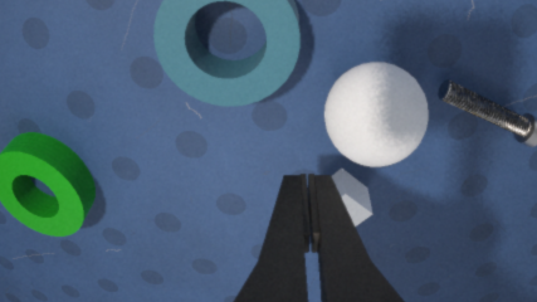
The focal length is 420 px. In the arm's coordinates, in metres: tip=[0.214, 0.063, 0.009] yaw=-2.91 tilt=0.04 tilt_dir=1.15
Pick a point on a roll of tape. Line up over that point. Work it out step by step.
Roll of tape: pixel (214, 69)
Where the gripper would land: (304, 120)
Error right in the image ≈ -0.038 m
Error up in the image ≈ 0.032 m
Image right, in the arm's axes = (cos(yaw), sin(yaw)) = (cos(-2.91), sin(-2.91)) = (-0.973, -0.230)
Image up, in the arm's axes = (-sin(yaw), cos(yaw)) = (0.230, -0.973)
Move = error right · image right + error up · image up = -0.038 · (-0.973, -0.230) + 0.032 · (0.230, -0.973) = (0.044, -0.022) m
Target = tip + move = (0.214, 0.063) + (0.044, -0.022) = (0.258, 0.041) m
Length of the move = √(0.044² + (-0.022)²) = 0.049 m
Lined up to begin with (within 0.02 m)? 0.049 ≥ 0.02, so no
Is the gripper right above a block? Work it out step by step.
Block: pixel (354, 196)
Where the gripper would land: (304, 120)
Error right in the image ≈ 0.025 m
Error up in the image ≈ -0.032 m
Image right, in the arm's axes = (cos(yaw), sin(yaw)) = (cos(-2.91), sin(-2.91)) = (-0.973, -0.230)
Image up, in the arm's axes = (-sin(yaw), cos(yaw)) = (0.230, -0.973)
Move = error right · image right + error up · image up = 0.025 · (-0.973, -0.230) + (-0.032) · (0.230, -0.973) = (-0.032, 0.025) m
Target = tip + move = (0.214, 0.063) + (-0.032, 0.025) = (0.182, 0.088) m
Length of the move = √((-0.032)² + 0.025²) = 0.041 m
Lined up (within 0.02 m)? 0.041 ≥ 0.02, so no
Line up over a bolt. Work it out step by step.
Bolt: pixel (493, 112)
Where the gripper would land: (304, 120)
Error right in the image ≈ 0.089 m
Error up in the image ≈ 0.014 m
Image right, in the arm's axes = (cos(yaw), sin(yaw)) = (cos(-2.91), sin(-2.91)) = (-0.973, -0.230)
Image up, in the arm's axes = (-sin(yaw), cos(yaw)) = (0.230, -0.973)
Move = error right · image right + error up · image up = 0.089 · (-0.973, -0.230) + 0.014 · (0.230, -0.973) = (-0.083, -0.034) m
Target = tip + move = (0.214, 0.063) + (-0.083, -0.034) = (0.131, 0.029) m
Length of the move = √((-0.083)² + (-0.034)²) = 0.090 m
Lined up to begin with (within 0.02 m)? 0.090 ≥ 0.02, so no
